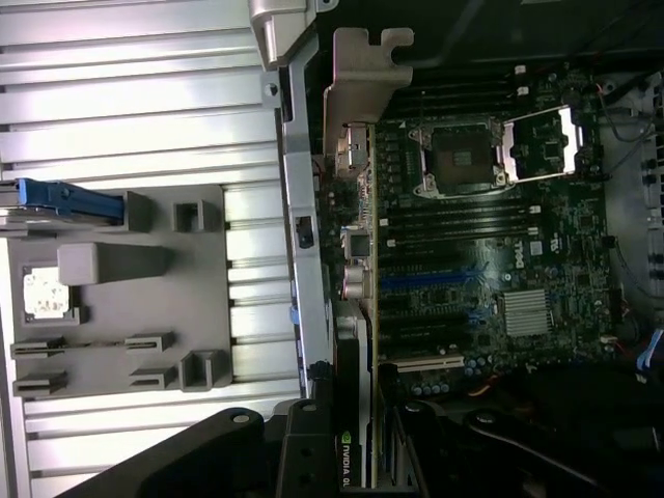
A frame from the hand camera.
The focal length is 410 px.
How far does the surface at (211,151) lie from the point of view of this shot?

42.0 centimeters.

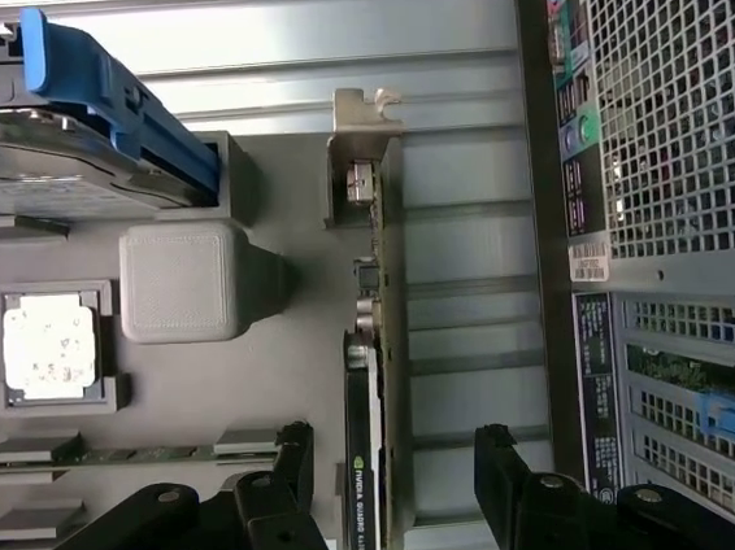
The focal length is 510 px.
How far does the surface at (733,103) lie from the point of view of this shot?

14.2 centimeters.

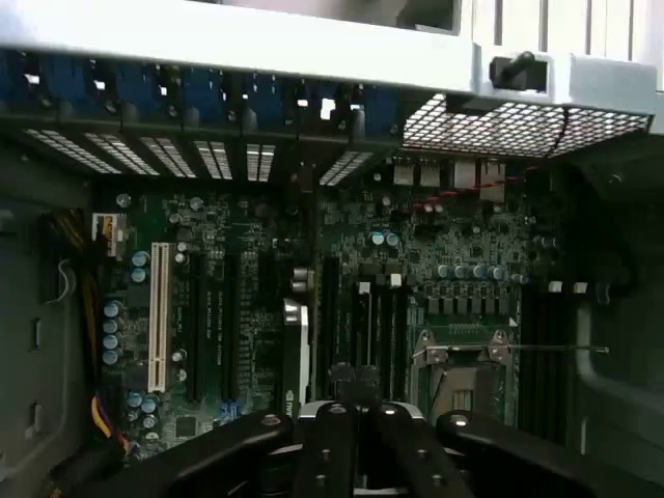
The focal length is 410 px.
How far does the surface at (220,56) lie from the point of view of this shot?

10.7 centimeters.

